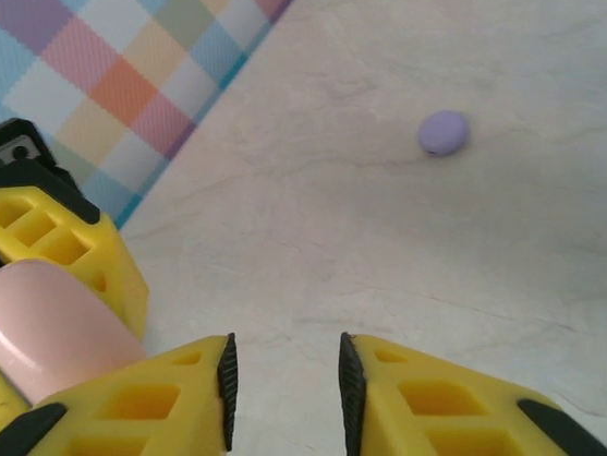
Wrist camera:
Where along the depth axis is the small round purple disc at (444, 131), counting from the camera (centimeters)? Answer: 42.6 centimeters
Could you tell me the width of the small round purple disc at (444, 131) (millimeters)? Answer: 49 millimeters
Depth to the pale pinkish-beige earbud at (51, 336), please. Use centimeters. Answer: 8.6 centimeters
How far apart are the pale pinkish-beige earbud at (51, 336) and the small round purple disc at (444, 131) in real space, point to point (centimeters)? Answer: 41.0 centimeters
